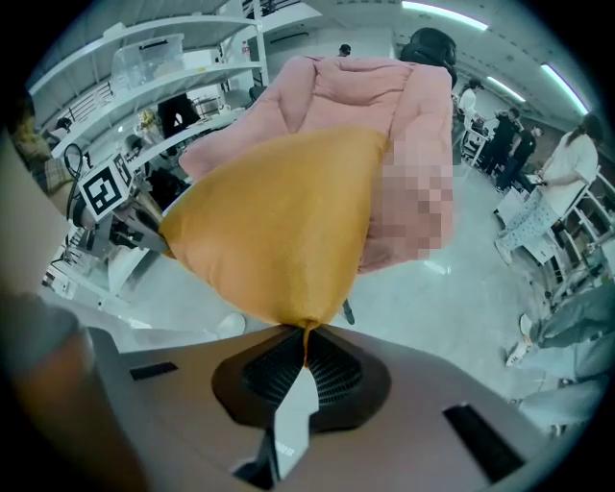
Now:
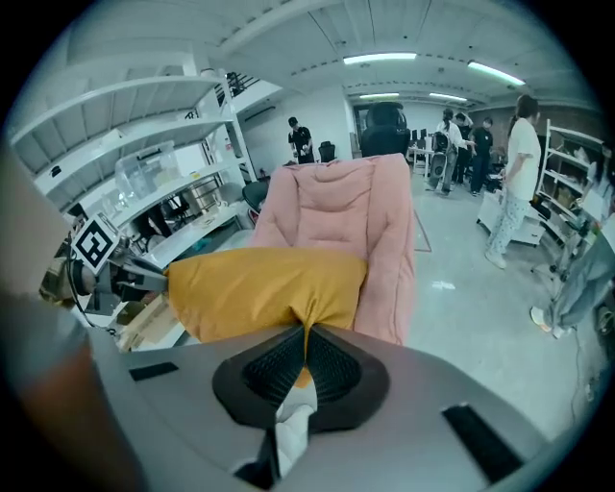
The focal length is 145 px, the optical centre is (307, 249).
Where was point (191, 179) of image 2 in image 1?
[196, 71]
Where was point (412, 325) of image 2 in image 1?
[407, 275]
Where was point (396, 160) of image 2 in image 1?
[437, 70]
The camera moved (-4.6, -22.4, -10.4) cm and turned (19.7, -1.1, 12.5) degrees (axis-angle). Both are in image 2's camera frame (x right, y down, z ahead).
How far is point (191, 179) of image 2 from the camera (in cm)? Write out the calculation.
In image 1: (196, 71)
Lens distortion: too large to triangulate
Depth by eye ≈ 82.6 cm
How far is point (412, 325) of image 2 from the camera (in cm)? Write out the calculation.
In image 1: (407, 275)
Lens distortion: too large to triangulate
Depth by eye ≈ 73.3 cm
